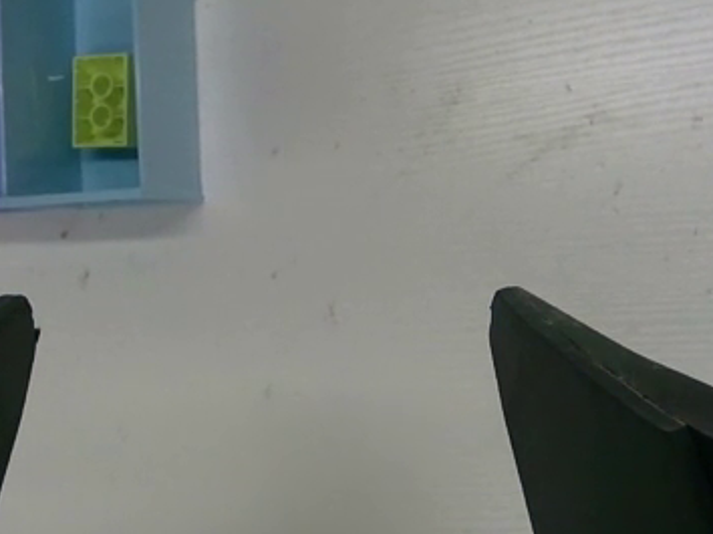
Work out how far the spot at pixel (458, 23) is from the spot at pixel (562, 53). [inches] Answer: Around 2.0 inches.
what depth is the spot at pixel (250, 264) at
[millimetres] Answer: Around 405 millimetres.
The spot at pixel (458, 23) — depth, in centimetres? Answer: Around 37.9 centimetres.
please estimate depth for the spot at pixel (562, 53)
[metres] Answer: Around 0.371 metres.
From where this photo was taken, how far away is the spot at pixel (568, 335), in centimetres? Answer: Around 11.8 centimetres.
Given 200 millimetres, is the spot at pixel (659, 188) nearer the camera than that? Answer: No.
